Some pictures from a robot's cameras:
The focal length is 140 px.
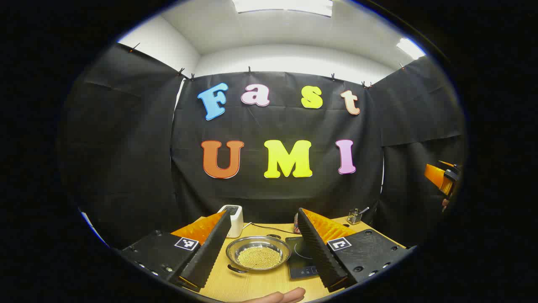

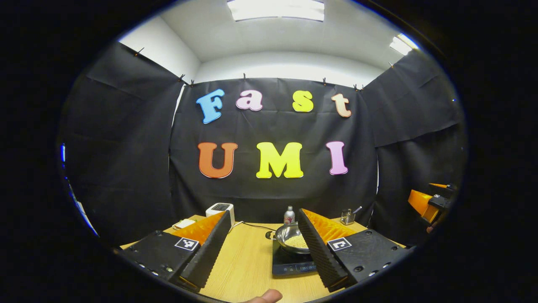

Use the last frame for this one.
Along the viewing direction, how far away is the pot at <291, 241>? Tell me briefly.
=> Depth: 44.5 cm.
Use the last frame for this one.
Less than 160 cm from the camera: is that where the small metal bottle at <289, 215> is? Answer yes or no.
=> yes
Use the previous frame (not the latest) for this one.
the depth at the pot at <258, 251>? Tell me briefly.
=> The pot at <258, 251> sits about 46.3 cm away.
